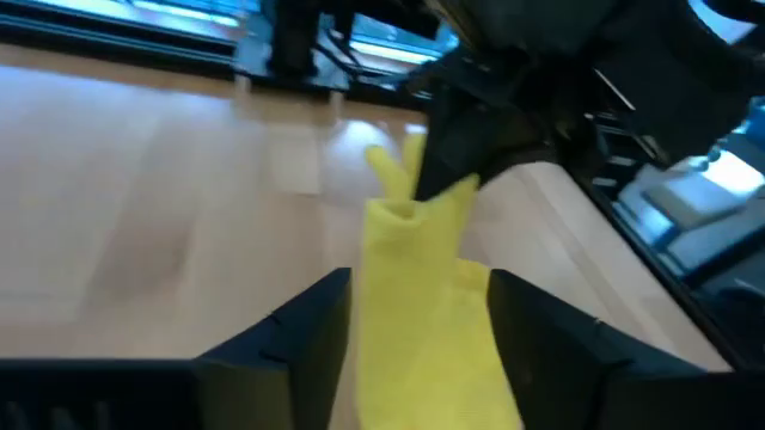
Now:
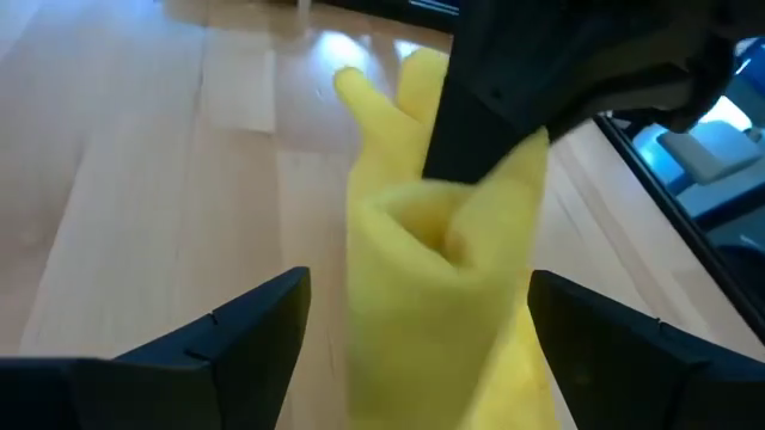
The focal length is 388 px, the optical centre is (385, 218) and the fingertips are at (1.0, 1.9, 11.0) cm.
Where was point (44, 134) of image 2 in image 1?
[168, 200]
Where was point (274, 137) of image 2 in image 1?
[319, 198]
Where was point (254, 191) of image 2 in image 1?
[307, 235]
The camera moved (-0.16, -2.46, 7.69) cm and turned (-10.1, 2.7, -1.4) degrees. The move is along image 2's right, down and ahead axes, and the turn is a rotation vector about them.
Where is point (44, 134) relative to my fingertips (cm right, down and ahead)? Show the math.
Same point in image 1: (168, 200)
Lens distortion: small
Corrected for the turn = (168, 200) rotated by (10.1, -2.7, 1.4) degrees = (139, 123)
Parallax in x = 139 − 44 = 95 px
Pixels from centre = 139 − 385 = -246 px
Depth = (focal length × move right − pixels from centre × move ahead) ÷ parallax = (388 × (-0.16) − (-246) × 7.69) ÷ 95 = (-62.08 − (-1891.74)) ÷ 95 = 1829.66 ÷ 95 = 19.3 cm
Right of the camera ≈ -17.2 cm
Down from the camera ≈ -4.2 cm
From the fingertips = (right, down, depth) − fingertips = (-17.2, -4.2, 19.3) − (1.0, 1.9, 11.0) = (-18.2, -6.1, 8.3) cm
Would the fingertips close on that exact spot? no
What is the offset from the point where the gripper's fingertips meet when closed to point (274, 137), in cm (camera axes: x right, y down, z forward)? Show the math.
Same point in image 1: (319, 198)
Lens distortion: small
Corrected for the turn = (319, 198) rotated by (10.1, -2.7, 1.4) degrees = (299, 126)
Parallax in x = 299 − 274 = 25 px
Pixels from centre = 299 − 385 = -86 px
Depth = (focal length × move right − pixels from centre × move ahead) ÷ parallax = (388 × (-0.16) − (-86) × 7.69) ÷ 25 = (-62.08 − (-661.34)) ÷ 25 = 599.26 ÷ 25 = 24.0 cm
Right of the camera = (x − centre x) × depth ÷ focal length = (274 − 385) × 24.0 ÷ 388 = -6.9 cm
Down from the camera = (y − centre y) × depth ÷ focal length = (137 − 218) × 24.0 ÷ 388 = -5.0 cm
From the fingertips = (right, down, depth) − fingertips = (-6.9, -5.0, 24.0) − (1.0, 1.9, 11.0) = (-7.9, -6.9, 13.0) cm
Would the fingertips close on that exact spot? no
